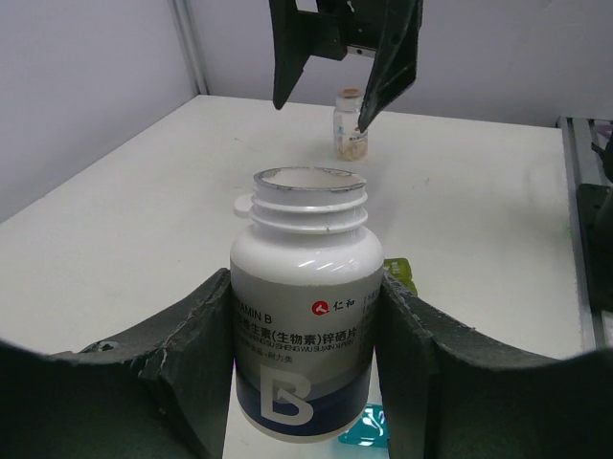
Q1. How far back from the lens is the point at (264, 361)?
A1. That's 4.5 in.

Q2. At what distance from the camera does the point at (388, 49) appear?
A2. Around 12.3 in.

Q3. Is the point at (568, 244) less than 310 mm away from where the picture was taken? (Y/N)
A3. N

